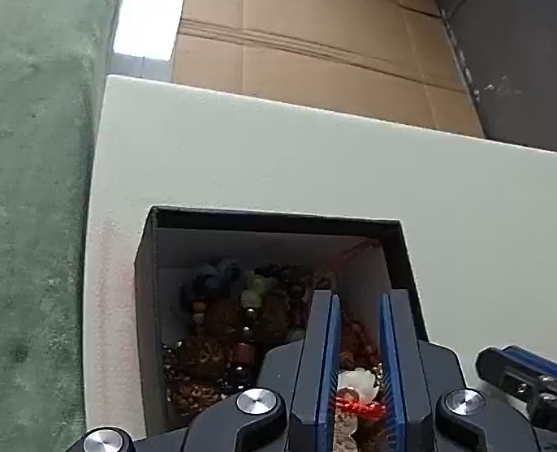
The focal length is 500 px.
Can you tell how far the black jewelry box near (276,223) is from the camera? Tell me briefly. Estimated at 19 centimeters.
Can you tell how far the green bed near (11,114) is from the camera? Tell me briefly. Estimated at 22 centimeters.
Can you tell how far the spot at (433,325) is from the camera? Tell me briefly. Estimated at 26 centimeters.
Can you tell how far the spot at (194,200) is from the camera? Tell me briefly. Estimated at 24 centimeters.
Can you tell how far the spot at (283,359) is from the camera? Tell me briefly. Estimated at 10 centimeters.
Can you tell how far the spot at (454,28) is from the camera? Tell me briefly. Estimated at 115 centimeters.
